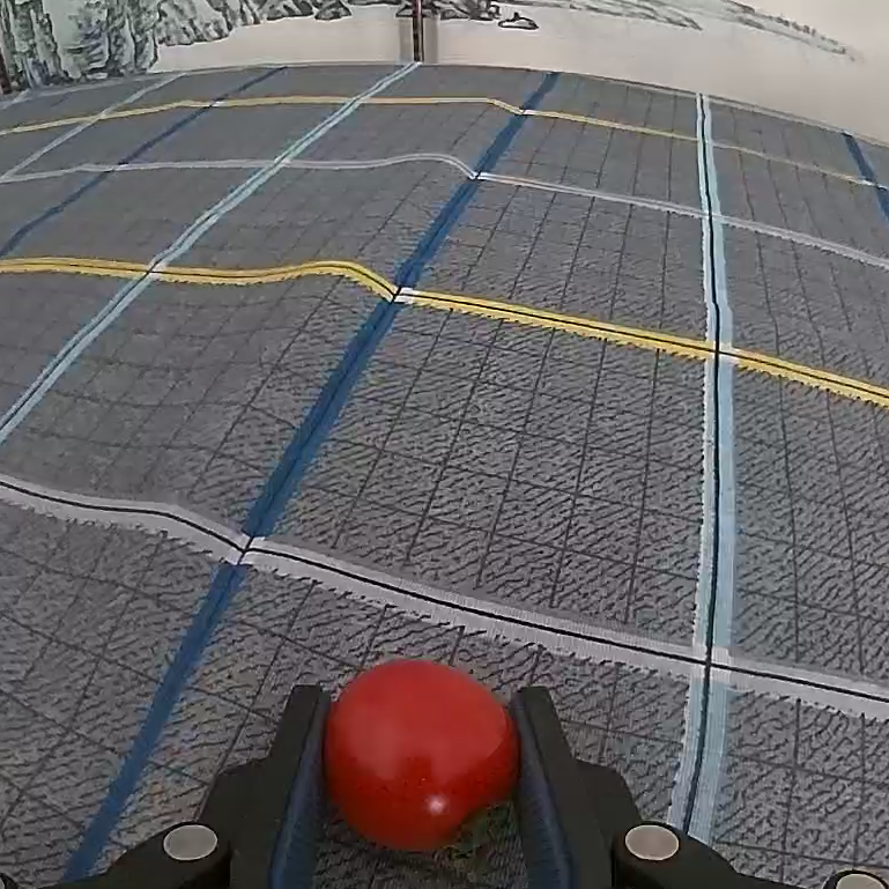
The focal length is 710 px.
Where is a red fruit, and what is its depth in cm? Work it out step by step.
Position in the image: (415, 739)
Edge pixels: (338, 809), (490, 692)
Size in pixels = √((490 − 338)² + (809 − 692)²) = 192 px
Actual size ≈ 3.0 cm
Distance = focal length × actual size / size in pixels = 710 × 3.0 / 192 = 11.1 cm
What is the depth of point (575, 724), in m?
0.129
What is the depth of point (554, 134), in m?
0.330
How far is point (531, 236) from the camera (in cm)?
25.1
